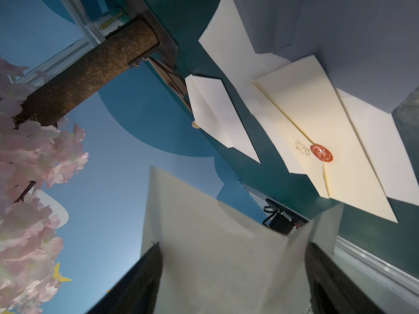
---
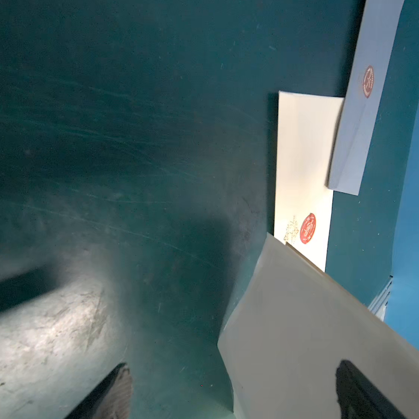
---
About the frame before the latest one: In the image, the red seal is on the right.
